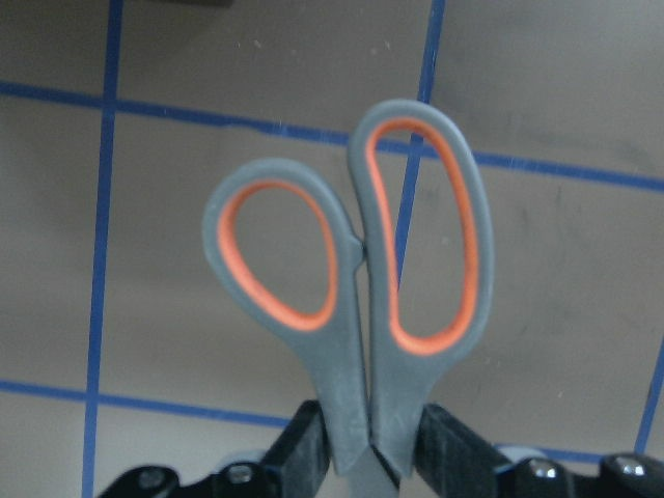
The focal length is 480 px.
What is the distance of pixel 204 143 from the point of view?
0.374m

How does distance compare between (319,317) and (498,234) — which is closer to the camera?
(319,317)

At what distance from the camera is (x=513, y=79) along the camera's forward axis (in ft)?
1.215

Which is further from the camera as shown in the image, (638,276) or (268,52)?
(638,276)

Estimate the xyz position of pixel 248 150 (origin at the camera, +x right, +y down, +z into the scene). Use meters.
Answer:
(-0.066, -0.078, 0.376)

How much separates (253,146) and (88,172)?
0.131 m

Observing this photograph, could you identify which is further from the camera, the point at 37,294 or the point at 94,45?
the point at 37,294

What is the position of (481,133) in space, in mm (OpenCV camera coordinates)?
(116, -92, 377)

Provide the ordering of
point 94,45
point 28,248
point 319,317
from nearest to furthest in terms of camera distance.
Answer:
point 319,317, point 94,45, point 28,248

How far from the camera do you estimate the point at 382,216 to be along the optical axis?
139 millimetres

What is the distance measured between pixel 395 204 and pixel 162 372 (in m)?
0.239

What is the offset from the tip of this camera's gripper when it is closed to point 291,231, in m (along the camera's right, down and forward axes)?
(-0.046, -0.073, 0.226)

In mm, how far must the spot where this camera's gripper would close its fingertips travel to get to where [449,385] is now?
270

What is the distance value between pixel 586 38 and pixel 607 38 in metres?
0.016

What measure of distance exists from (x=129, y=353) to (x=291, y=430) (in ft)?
1.025

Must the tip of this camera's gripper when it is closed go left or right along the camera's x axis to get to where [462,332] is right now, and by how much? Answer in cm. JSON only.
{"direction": "right", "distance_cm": 3.4}

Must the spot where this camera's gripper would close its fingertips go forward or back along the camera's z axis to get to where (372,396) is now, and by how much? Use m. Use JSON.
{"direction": "back", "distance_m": 0.020}

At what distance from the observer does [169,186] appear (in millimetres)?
379

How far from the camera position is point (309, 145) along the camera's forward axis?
0.376m

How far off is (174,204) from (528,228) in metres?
0.284

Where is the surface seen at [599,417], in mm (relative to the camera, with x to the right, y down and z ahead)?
(231, 145, 417)

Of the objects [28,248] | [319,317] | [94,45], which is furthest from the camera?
[28,248]

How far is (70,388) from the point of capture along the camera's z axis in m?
0.405

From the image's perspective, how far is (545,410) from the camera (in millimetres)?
415

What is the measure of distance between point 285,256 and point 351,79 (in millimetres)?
147

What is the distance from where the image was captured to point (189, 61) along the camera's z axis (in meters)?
0.364

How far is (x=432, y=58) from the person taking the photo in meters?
0.367
